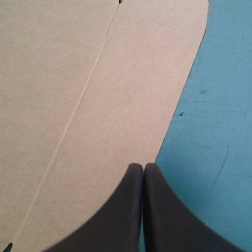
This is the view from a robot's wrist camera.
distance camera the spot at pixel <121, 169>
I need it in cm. 26.4 cm
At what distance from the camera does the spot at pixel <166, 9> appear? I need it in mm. 282 mm
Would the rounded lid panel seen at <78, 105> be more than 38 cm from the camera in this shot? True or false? false
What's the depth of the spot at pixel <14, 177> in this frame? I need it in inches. 11.0 in
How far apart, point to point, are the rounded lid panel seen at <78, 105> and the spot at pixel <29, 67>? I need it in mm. 73 mm
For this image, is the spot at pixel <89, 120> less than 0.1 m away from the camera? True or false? false
